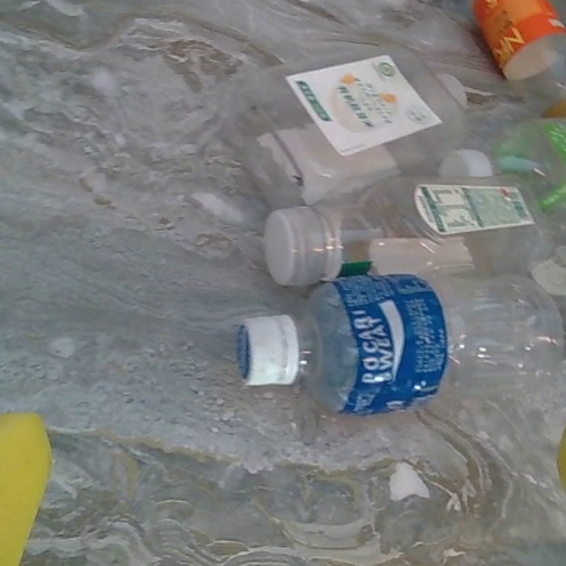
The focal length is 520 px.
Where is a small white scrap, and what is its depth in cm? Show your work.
Pixel: (408, 481)
Edge pixels: (409, 464), (409, 497)
Span in pixels = 497 − 464 = 33 px
Physical span ≈ 1.5 cm
Depth = focal length × physical span ÷ span in pixels = 520 × 1.5 ÷ 33 = 23.6 cm
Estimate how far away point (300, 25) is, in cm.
41.6
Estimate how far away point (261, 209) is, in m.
0.315
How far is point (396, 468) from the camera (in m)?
0.262
